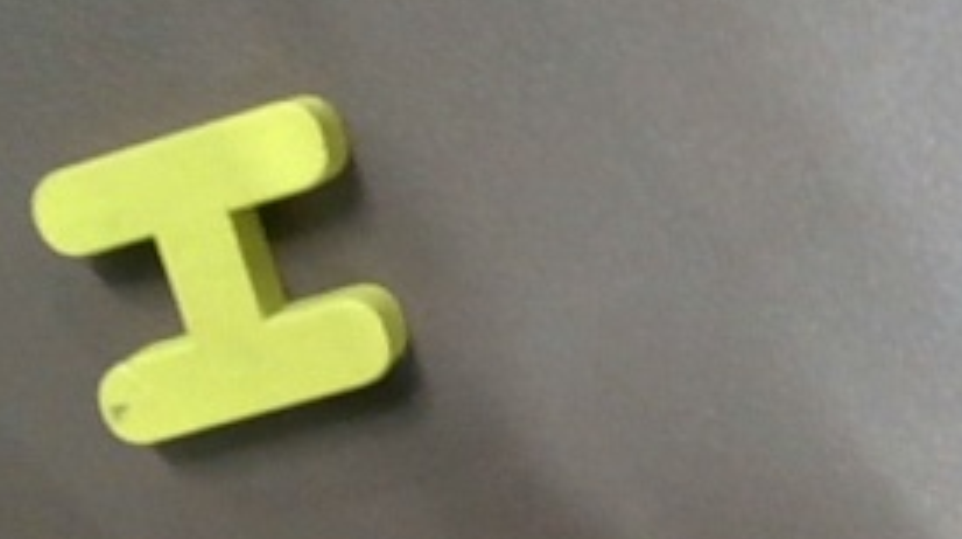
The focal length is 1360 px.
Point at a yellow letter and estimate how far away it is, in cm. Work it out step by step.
Pixel: (246, 355)
Opposite edges: (176, 135), (264, 412)
Apparent span = sqrt((264 - 176)**2 + (412 - 135)**2) = 291 px
True span ~ 2.9 cm
Depth = focal length * true span / apparent span = 1360 * 2.9 / 291 = 13.6 cm
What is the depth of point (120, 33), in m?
0.142
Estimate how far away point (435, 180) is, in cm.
14.1
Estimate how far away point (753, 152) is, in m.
0.138
